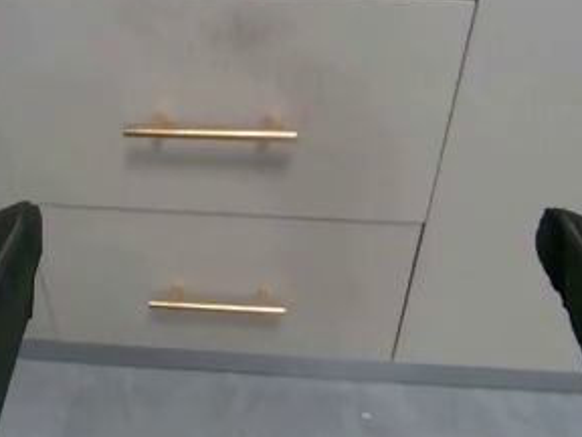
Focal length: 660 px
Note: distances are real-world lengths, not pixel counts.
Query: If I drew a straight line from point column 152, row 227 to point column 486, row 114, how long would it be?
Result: About 34.6cm.
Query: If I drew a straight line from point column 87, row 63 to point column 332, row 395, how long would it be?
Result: About 49.0cm.
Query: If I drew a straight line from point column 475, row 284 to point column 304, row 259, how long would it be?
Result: About 19.1cm.
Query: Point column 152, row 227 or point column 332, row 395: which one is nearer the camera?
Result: Point column 152, row 227.
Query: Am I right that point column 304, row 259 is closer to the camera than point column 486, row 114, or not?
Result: No.
